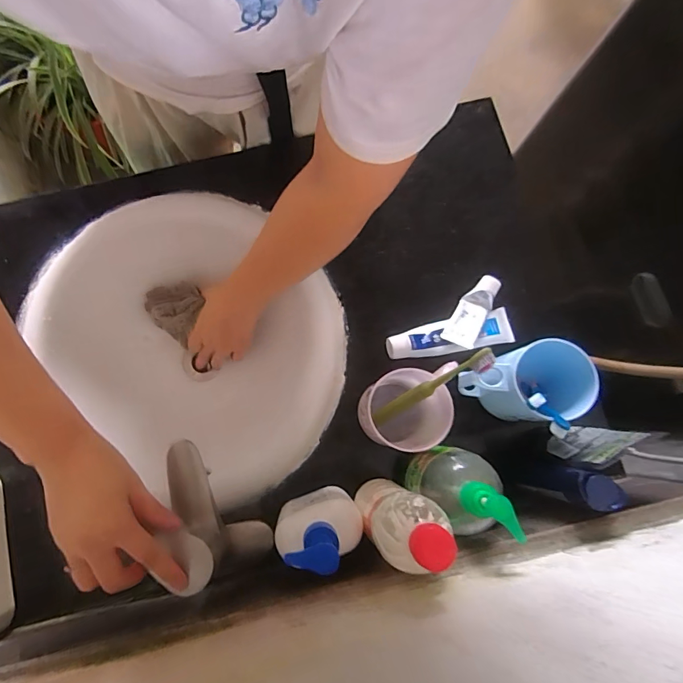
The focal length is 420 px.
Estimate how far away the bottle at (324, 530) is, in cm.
42.1
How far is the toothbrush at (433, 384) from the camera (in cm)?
42.6
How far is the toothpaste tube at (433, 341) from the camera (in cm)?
52.7
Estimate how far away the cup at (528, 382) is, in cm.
46.6
